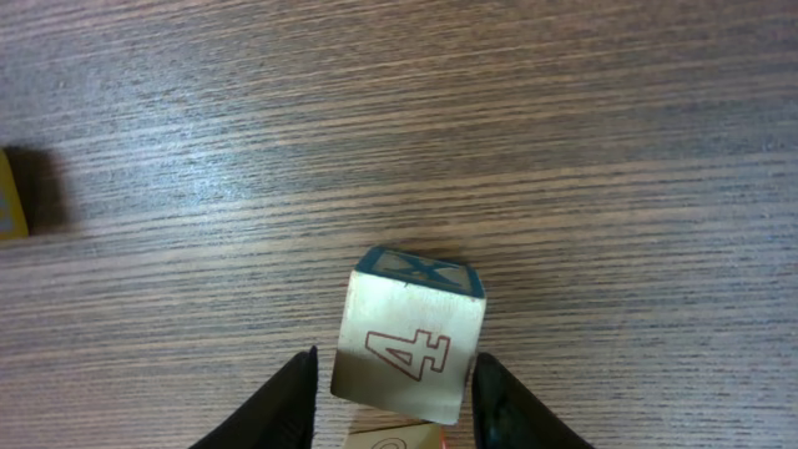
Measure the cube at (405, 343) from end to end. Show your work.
Real span: about 3.8 cm
Opposite edges: (390, 411), (426, 258)
Span in the image = sqrt((426 - 390)^2 + (411 - 258)^2) = 157 px
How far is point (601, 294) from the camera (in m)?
0.11
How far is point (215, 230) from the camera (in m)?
0.12
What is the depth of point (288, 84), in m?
0.11
